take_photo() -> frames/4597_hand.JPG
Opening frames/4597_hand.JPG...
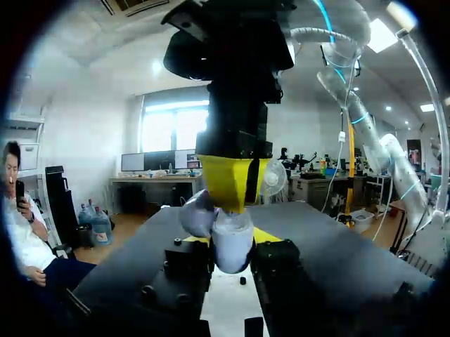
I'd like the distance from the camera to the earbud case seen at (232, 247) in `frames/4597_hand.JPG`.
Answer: 0.079m.
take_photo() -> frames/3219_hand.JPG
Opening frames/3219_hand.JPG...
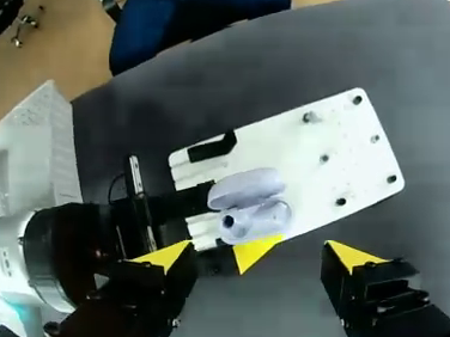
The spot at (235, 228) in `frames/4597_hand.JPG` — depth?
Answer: 0.081m.
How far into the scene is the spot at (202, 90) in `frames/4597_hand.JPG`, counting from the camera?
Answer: 2.667m.
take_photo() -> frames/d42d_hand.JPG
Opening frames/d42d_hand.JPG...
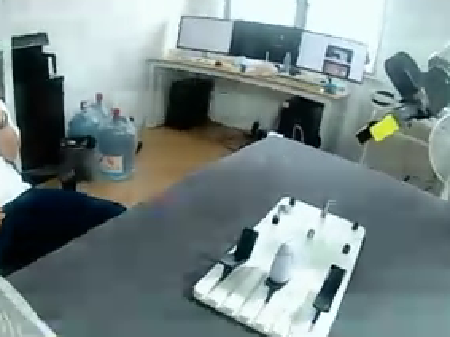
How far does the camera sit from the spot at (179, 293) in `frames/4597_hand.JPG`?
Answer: 0.048m.
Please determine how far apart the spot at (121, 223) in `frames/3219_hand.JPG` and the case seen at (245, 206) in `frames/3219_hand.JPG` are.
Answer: 0.091m.
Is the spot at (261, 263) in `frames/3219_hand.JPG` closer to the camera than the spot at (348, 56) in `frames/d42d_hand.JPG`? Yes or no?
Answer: Yes.
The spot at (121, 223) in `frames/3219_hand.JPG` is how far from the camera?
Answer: 0.171m.
